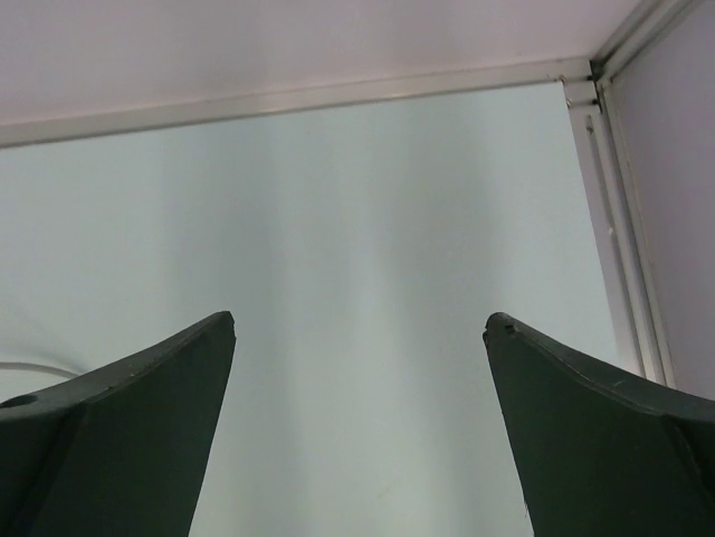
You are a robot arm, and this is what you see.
Query: Is the surface at [673, 184] further back in the scene than the surface at [124, 497]?
Options: No | Yes
Result: Yes
Query: what depth is the surface at [502, 281] at
Options: 29.5 inches | 10.8 inches | 6.6 inches | 17.9 inches
Result: 17.9 inches
Query: If you stretched a string from the surface at [502, 281] straight to the surface at [342, 383], how long would it be?
Options: 7.6 inches | 11.8 inches
Result: 7.6 inches
Query: Estimate how far from the lens the surface at [193, 478] is.
Options: 2.3 inches | 4.5 inches
Result: 4.5 inches
Query: Distance between the surface at [124, 497] and the surface at [193, 478] please
Options: 1.3 inches | 0.6 inches
Result: 1.3 inches
Query: Nearer to camera: the surface at [342, 383], or the surface at [580, 73]?
Options: the surface at [342, 383] | the surface at [580, 73]
Result: the surface at [342, 383]
Query: What's the depth of the surface at [451, 275] in this frame?
Options: 38.7 inches | 17.9 inches
Result: 17.9 inches
